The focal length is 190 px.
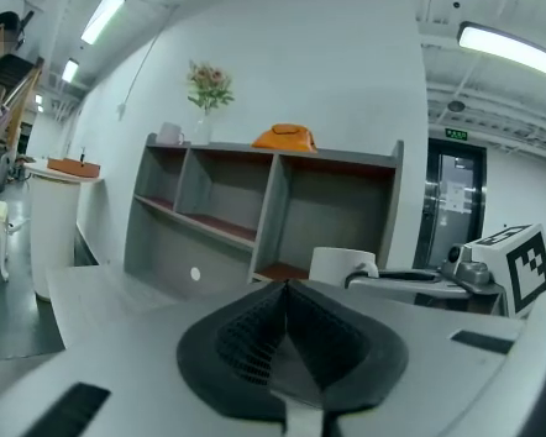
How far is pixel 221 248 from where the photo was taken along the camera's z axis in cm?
63.2

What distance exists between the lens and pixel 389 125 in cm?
39.9

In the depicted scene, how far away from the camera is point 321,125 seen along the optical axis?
0.48 meters

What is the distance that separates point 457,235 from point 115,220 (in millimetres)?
4100

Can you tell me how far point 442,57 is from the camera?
39.14 inches

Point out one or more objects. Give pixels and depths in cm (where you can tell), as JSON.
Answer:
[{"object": "shelf", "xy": [261, 200]}, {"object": "cup", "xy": [337, 267], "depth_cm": 19.8}]

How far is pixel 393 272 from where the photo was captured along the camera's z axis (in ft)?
0.62

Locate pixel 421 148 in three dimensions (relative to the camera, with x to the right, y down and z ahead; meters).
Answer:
(0.380, -0.166, 0.368)

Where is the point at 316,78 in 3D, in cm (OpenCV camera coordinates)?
(13.8, -44.8, 48.3)

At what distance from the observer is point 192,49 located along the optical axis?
808mm

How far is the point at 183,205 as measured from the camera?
573 millimetres

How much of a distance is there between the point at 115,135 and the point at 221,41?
1.18m

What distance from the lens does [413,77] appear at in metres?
0.35

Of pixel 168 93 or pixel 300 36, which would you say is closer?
pixel 300 36

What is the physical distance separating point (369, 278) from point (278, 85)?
25.36 inches

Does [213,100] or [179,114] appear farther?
[179,114]

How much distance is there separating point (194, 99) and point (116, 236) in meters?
1.06

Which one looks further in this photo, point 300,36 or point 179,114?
point 179,114
